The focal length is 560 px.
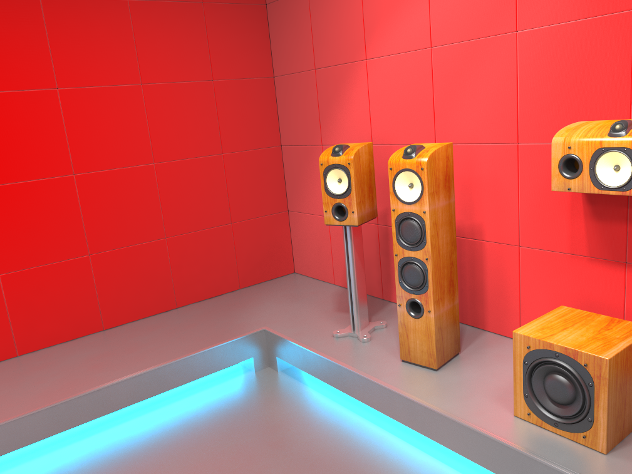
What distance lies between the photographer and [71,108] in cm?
326

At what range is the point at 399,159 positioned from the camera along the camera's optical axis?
248cm

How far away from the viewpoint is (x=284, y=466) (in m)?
2.42

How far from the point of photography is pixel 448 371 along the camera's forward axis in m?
2.59

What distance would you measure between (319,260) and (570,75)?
2209mm

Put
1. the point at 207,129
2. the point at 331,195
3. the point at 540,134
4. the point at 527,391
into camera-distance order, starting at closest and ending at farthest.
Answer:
the point at 527,391, the point at 540,134, the point at 331,195, the point at 207,129

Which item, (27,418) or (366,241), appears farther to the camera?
(366,241)

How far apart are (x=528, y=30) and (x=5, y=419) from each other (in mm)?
2933

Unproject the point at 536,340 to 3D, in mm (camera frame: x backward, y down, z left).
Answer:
(-2036, 381, -808)

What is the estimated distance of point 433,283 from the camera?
8.22 ft

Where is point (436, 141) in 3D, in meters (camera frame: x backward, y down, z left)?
(-3.00, -0.51, -0.65)

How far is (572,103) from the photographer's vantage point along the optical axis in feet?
7.77

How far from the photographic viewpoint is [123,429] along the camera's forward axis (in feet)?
9.31

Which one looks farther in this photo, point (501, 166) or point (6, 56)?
point (6, 56)

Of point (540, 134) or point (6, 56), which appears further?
point (6, 56)

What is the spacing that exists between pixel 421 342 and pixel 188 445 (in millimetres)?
1211

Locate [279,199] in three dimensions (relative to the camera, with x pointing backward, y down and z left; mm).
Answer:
(-4231, -286, 277)

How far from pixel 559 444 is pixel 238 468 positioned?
4.32 feet

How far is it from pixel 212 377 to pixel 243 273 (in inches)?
39.1

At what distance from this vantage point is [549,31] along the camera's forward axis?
93.7 inches

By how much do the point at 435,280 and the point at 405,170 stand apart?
52 cm

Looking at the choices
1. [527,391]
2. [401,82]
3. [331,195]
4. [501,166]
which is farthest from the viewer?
[401,82]

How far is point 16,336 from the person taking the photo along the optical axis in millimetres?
3238
